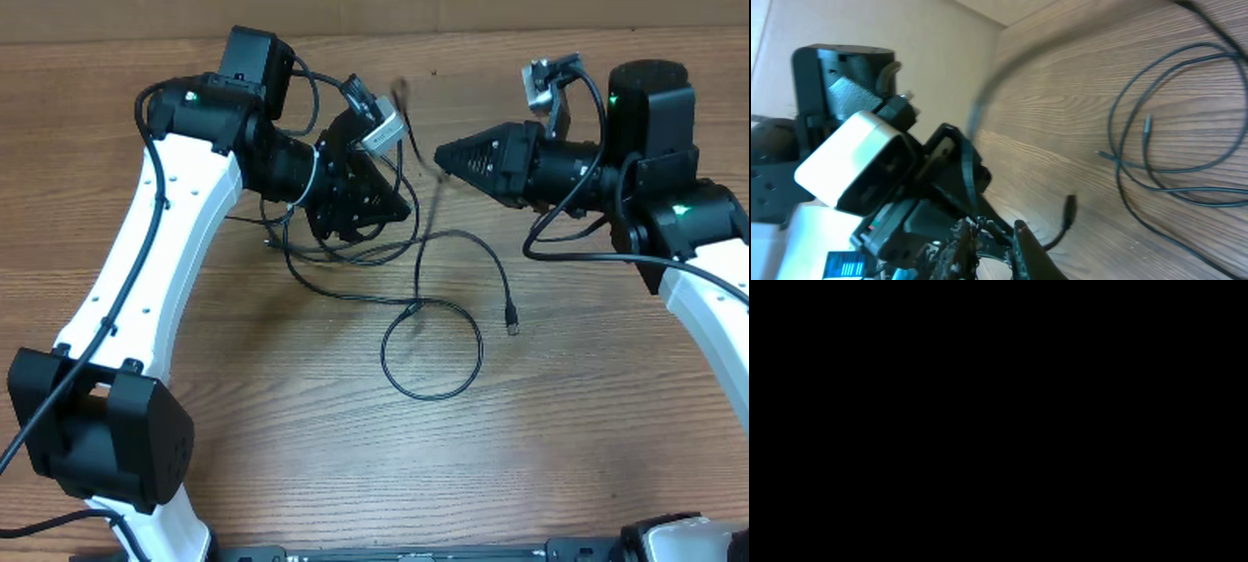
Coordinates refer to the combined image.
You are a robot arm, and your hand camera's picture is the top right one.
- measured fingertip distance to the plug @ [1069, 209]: 40.2cm
